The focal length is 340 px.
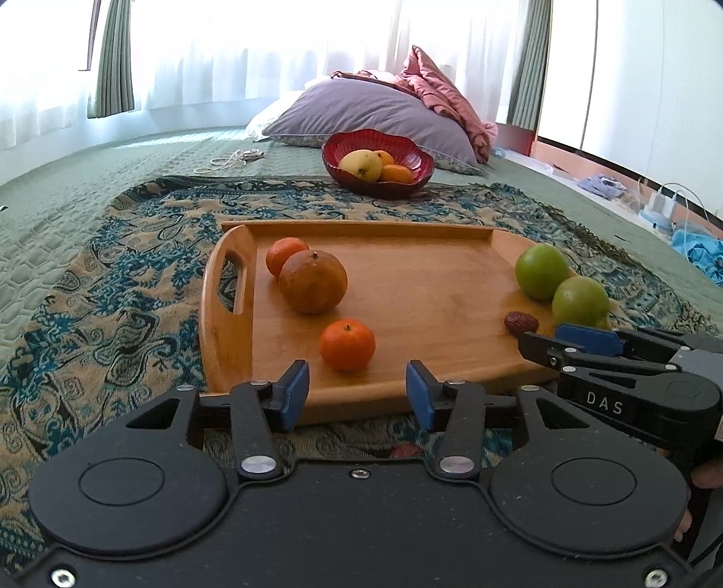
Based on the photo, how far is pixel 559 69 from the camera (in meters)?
1.24

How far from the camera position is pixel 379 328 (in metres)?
0.26

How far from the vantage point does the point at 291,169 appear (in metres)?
0.71

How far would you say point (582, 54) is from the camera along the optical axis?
1049 millimetres

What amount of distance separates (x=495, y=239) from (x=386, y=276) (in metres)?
0.19

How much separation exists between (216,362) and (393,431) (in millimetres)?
109

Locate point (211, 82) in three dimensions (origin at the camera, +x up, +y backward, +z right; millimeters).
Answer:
(975, -1293, -713)

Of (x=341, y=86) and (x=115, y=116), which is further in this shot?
(x=115, y=116)

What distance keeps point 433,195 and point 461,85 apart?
4.358 ft

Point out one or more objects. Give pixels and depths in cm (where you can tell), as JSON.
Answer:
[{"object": "purple pillow", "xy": [371, 109], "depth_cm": 93.1}, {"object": "wooden tray", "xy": [420, 290], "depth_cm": 30.8}, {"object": "small tangerine", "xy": [347, 345], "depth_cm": 20.3}, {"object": "red date", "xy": [521, 322], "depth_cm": 25.5}, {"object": "blanket", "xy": [113, 281], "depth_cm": 26.9}, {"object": "cord", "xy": [231, 159]}]

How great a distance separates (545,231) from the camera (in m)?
0.53

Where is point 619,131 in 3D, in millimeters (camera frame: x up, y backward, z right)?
(643, -988, 1092)

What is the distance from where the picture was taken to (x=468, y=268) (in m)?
0.36

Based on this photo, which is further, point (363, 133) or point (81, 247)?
point (363, 133)

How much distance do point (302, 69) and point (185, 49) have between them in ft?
1.99

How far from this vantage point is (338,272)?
0.25 m

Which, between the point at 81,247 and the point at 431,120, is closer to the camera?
the point at 81,247

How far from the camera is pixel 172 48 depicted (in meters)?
1.13
